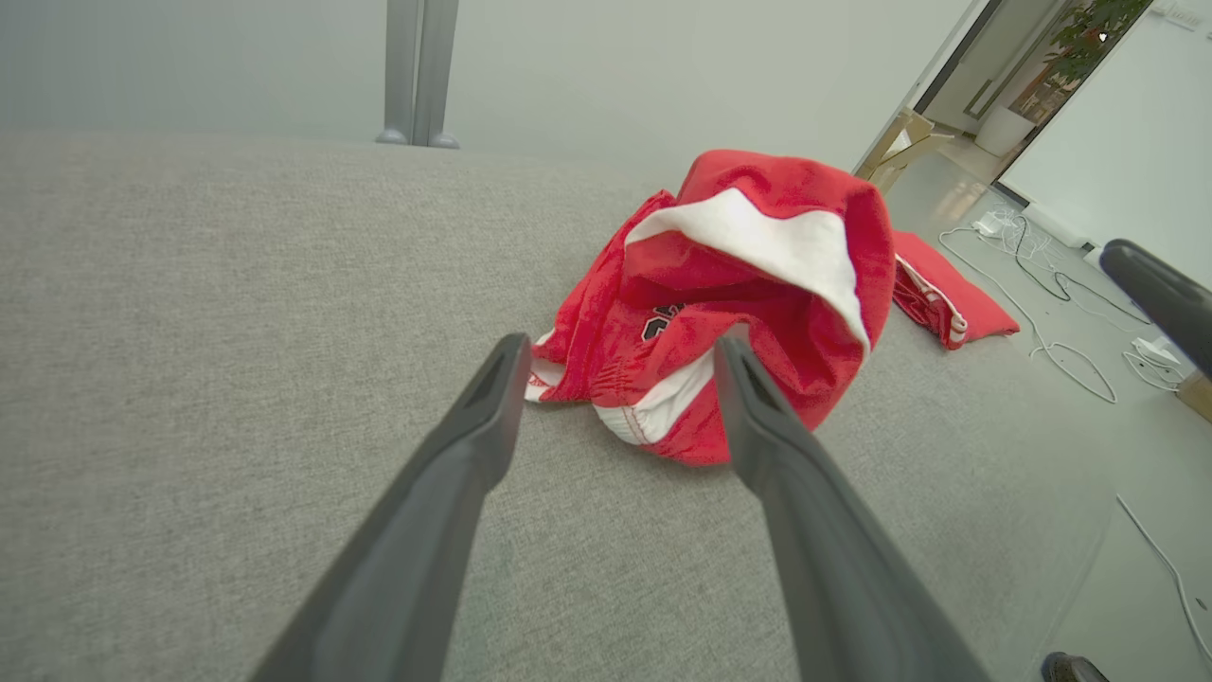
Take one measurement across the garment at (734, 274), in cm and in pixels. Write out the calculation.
True span ≈ 13.7 cm
Endpoints: (657, 454), (786, 157)
Span in the image = √((786 − 657)² + (454 − 157)²) = 324 px
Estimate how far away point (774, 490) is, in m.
0.073
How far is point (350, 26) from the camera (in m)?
0.505
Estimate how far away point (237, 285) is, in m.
0.200
